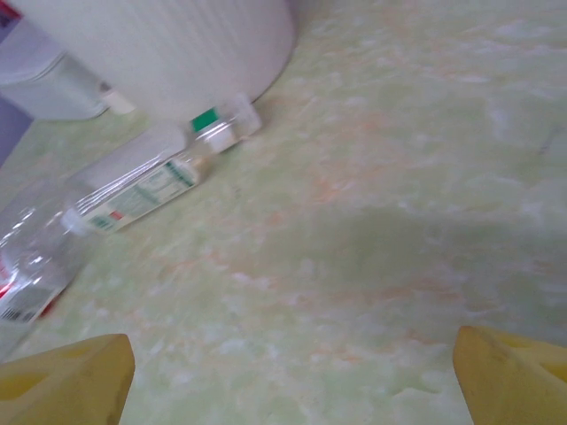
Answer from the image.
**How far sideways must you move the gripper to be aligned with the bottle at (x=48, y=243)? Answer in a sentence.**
The left-right offset of the bottle at (x=48, y=243) with respect to the end effector is 0.253 meters left.

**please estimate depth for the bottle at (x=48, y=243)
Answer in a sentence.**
In camera coordinates, the bottle at (x=48, y=243) has a depth of 0.360 meters.

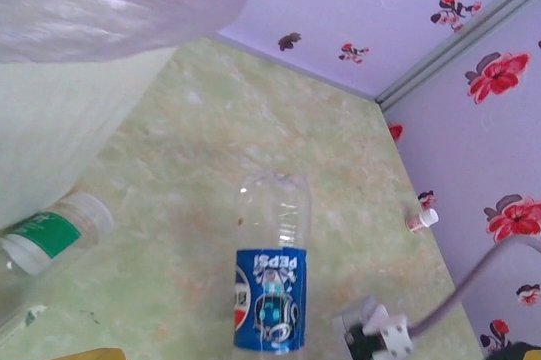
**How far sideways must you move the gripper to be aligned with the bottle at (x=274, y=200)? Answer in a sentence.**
The left-right offset of the bottle at (x=274, y=200) with respect to the end effector is 0.039 meters left.

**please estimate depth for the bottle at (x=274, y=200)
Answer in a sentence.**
In camera coordinates, the bottle at (x=274, y=200) has a depth of 0.310 meters.

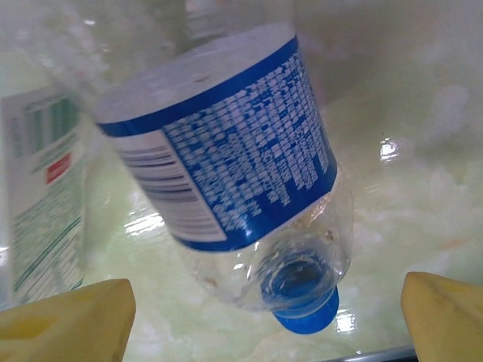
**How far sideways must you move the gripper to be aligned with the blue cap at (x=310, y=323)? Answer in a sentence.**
The left-right offset of the blue cap at (x=310, y=323) with respect to the end effector is 0.019 meters right.

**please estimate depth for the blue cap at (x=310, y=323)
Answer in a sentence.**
In camera coordinates, the blue cap at (x=310, y=323) has a depth of 0.131 meters.

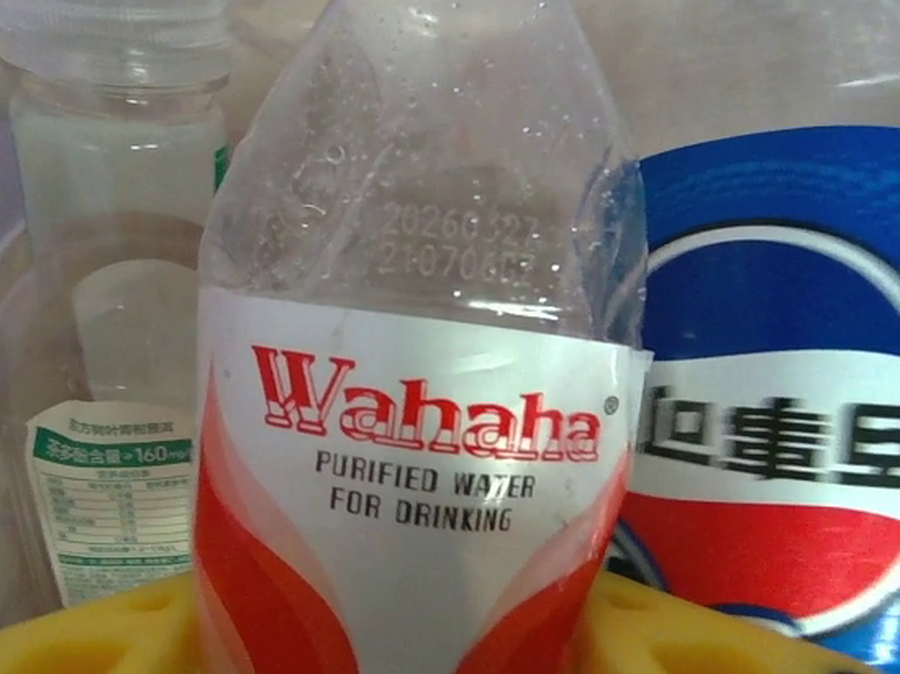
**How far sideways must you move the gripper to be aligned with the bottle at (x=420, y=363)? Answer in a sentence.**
The left-right offset of the bottle at (x=420, y=363) with respect to the end effector is 0.004 meters right.

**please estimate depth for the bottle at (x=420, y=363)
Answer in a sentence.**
In camera coordinates, the bottle at (x=420, y=363) has a depth of 0.062 meters.

